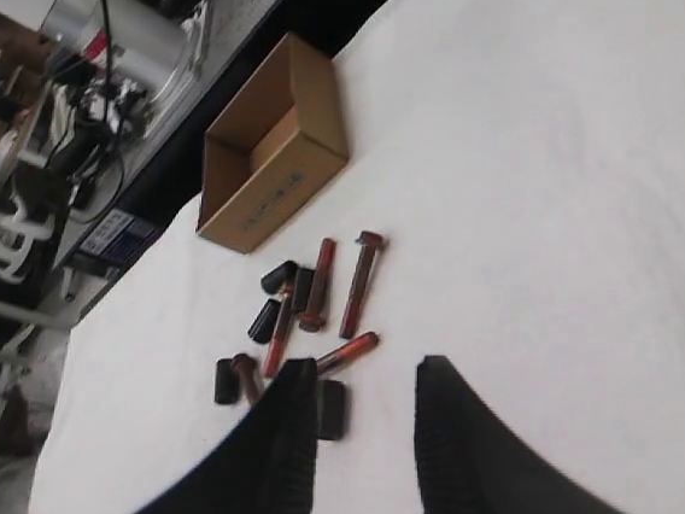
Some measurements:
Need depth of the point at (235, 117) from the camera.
Approx. 605 mm
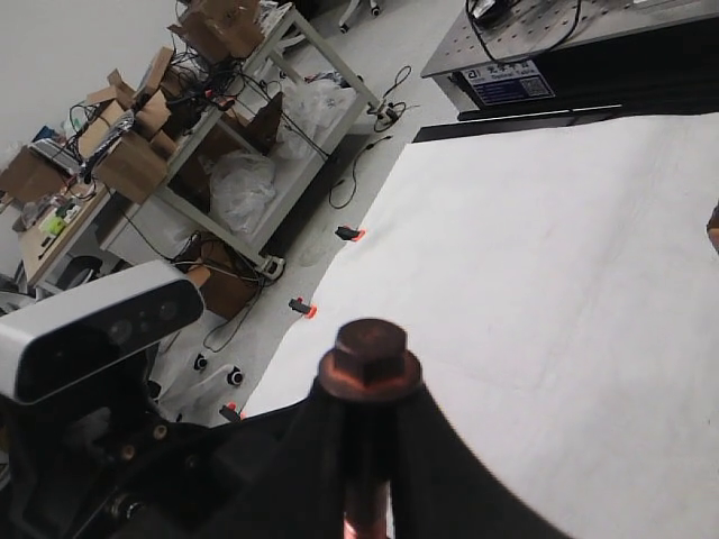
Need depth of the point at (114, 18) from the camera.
Approx. 3947 mm
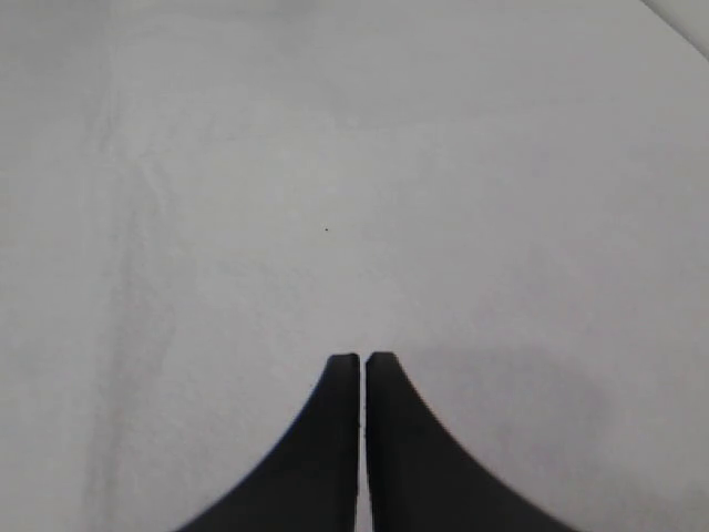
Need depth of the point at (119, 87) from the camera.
Approx. 335 mm
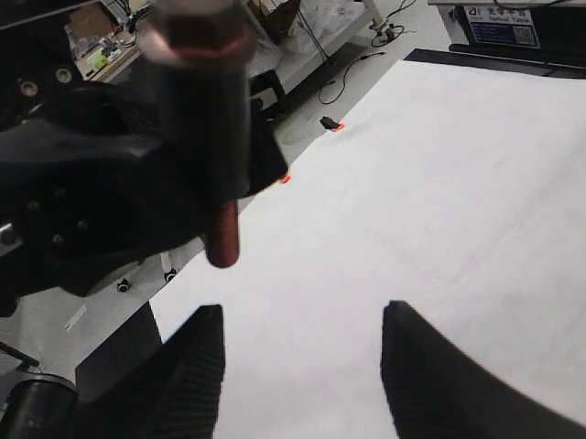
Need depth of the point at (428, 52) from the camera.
Approx. 775 mm
